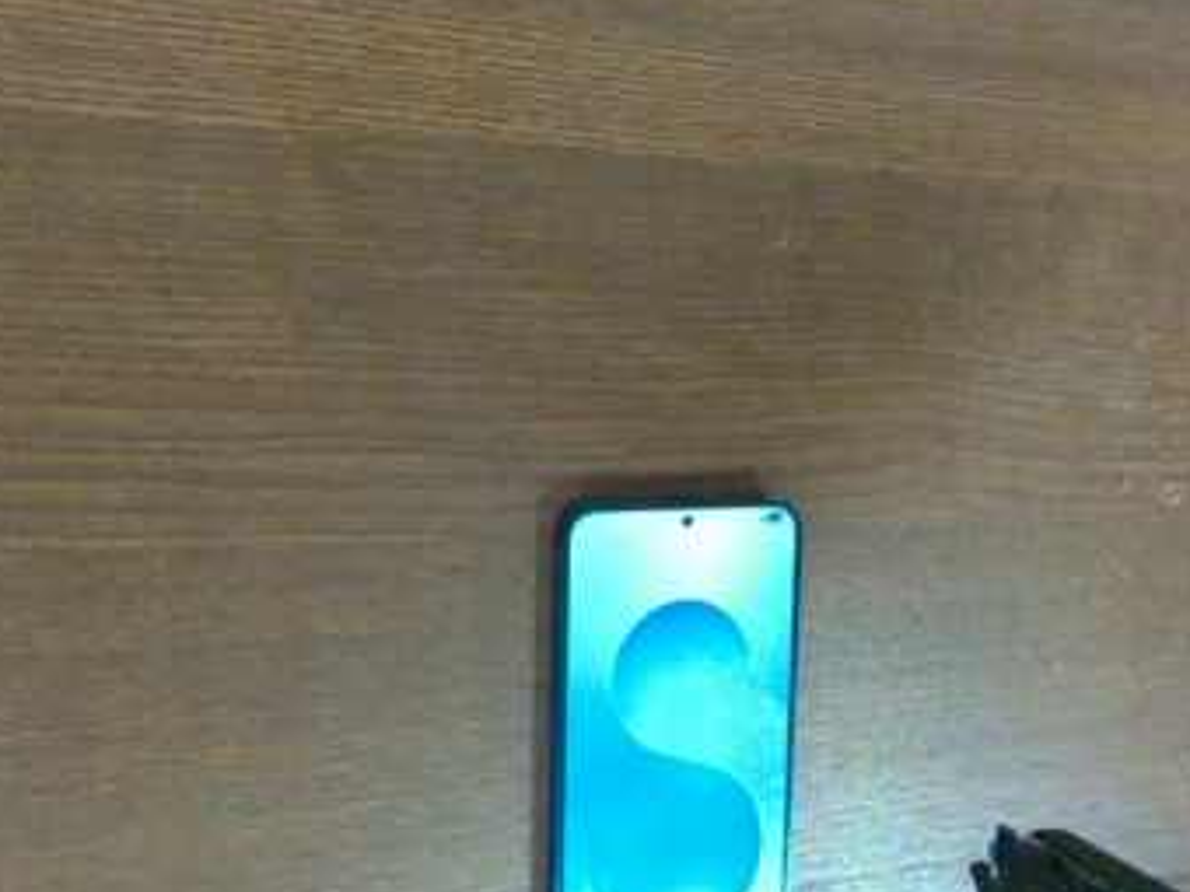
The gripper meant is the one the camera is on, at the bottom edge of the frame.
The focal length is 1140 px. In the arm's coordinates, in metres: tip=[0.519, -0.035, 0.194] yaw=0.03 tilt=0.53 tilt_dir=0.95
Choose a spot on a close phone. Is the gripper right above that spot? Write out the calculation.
Close phone: at (677, 571)
Spot straight below the gripper: (208, 580)
Gap right in the image ≈ 0.127 m
Gap up in the image ≈ -0.001 m
Image right, in the arm's axes = (cos(yaw), sin(yaw)) = (cos(0.03), sin(0.03)) = (1.000, 0.030)
Image up, in the arm's axes = (-sin(yaw), cos(yaw)) = (-0.030, 1.000)
Move = gap right × image right + gap up × image up = 0.127 × (1.000, 0.030) + (-0.001) × (-0.030, 1.000) = (0.127, 0.003) m
New position = tip + move = (0.519, -0.035) + (0.127, 0.003) = (0.646, -0.032) m
Length of the move = √(0.127² + 0.003²) = 0.127 m
Lined up (within 0.02 m)? 0.127 ≥ 0.02, so no
